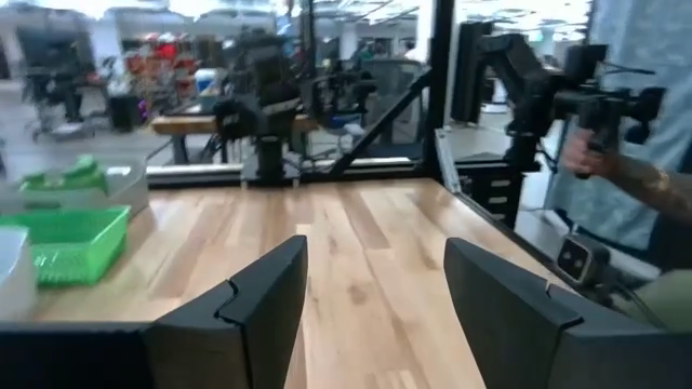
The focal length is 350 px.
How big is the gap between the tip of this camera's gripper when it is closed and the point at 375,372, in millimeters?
201

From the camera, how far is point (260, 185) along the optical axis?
0.635 m

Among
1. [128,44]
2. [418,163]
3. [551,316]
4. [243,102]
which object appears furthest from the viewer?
[128,44]

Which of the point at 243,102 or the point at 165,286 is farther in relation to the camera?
the point at 243,102

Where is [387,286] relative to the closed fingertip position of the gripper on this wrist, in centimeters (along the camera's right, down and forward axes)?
(3.1, 7.5, 25.9)

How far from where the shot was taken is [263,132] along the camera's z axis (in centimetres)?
52.4

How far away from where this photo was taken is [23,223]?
460mm

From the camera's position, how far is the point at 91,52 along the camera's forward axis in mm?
2587

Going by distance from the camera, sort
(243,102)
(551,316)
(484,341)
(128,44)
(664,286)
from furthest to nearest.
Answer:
(128,44) → (243,102) → (664,286) → (484,341) → (551,316)

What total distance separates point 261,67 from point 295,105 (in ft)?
0.237

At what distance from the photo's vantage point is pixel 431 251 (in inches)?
17.08

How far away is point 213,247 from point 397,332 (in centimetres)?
25.4

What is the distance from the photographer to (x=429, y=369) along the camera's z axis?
0.274 m

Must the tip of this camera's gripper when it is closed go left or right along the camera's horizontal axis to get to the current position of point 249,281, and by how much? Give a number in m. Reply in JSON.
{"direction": "left", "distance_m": 0.031}

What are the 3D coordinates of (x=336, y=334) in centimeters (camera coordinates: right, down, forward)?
(-1.0, 12.1, 30.7)

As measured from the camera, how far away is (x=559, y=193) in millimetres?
1798

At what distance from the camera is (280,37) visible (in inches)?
19.81

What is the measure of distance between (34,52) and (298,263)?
3.542 metres

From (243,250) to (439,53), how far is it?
0.529 metres

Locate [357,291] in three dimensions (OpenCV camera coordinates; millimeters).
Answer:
(9, 97, 363)

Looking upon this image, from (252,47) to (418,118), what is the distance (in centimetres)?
35.6

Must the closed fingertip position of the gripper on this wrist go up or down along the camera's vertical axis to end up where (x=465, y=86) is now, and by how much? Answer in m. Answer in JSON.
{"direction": "up", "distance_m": 0.241}

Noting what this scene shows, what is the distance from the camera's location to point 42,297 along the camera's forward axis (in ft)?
1.150

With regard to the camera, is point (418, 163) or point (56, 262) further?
point (418, 163)

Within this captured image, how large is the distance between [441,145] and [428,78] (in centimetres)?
13.7

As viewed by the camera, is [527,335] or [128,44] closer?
[527,335]

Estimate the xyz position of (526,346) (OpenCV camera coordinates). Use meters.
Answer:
(0.034, 0.029, 0.067)
